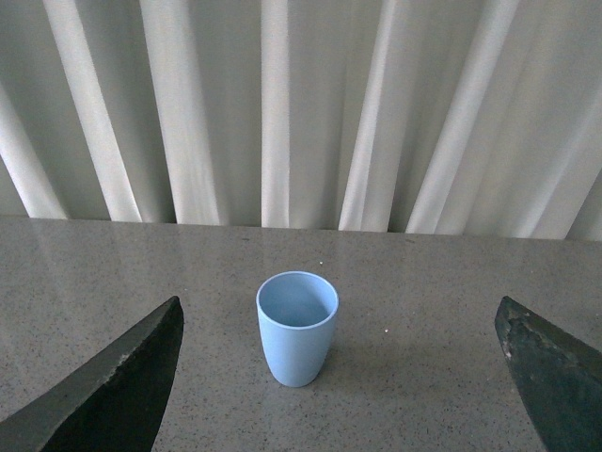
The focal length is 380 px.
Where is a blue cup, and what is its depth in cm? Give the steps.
Pixel: (297, 301)
Edges: (297, 271), (297, 386)
Span in pixels = 386 − 271 = 115 px
Real span ≈ 11.7 cm
Distance from the camera = focal length × real span ÷ span in pixels = 380 × 11.7 ÷ 115 = 38.7 cm
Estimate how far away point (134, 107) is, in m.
0.564
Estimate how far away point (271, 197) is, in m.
0.620
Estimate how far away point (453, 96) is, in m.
0.524
